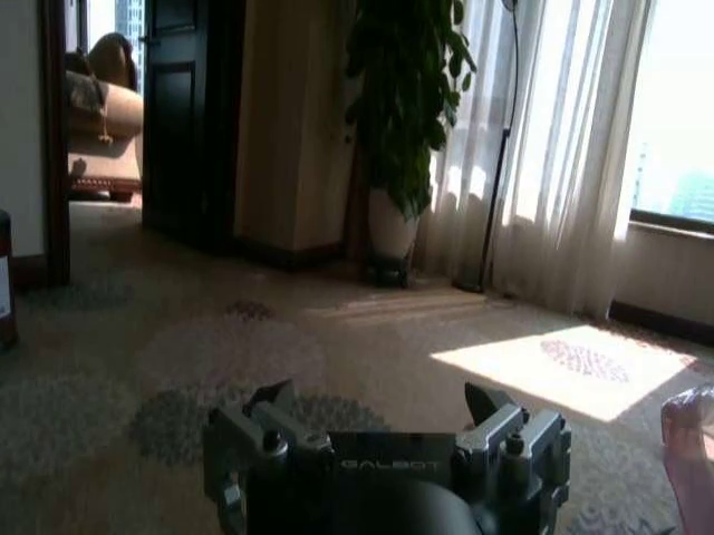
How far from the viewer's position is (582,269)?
2.23m

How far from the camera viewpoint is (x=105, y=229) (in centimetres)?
222.4

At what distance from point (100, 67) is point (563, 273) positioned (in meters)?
3.81

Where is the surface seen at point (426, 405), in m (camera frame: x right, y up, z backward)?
(0.191, -0.293, -1.062)

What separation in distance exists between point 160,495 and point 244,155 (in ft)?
5.59

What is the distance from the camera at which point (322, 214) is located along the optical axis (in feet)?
7.53

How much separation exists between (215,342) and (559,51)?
92.06 inches

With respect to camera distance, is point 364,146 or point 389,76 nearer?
point 389,76

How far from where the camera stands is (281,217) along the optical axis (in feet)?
6.83

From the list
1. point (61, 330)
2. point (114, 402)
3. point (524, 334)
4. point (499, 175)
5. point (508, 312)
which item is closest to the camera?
point (114, 402)

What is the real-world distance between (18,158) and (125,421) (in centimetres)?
92.2

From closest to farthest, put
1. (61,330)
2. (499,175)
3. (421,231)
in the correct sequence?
(61,330) < (499,175) < (421,231)

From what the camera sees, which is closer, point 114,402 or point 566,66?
point 114,402

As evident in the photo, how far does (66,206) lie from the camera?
1.35 m

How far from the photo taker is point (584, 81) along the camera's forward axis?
2.17 m

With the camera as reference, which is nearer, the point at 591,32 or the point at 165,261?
the point at 165,261

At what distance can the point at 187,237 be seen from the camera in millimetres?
2202

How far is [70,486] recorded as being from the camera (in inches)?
25.26

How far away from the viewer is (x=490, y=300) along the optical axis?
2.23 m

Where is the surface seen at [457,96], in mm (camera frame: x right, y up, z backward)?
(555, 762, -2082)

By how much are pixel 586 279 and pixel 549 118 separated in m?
0.79

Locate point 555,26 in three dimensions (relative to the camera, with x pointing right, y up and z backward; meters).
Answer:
(1.204, 1.151, -2.237)

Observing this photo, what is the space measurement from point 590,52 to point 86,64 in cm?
375.0
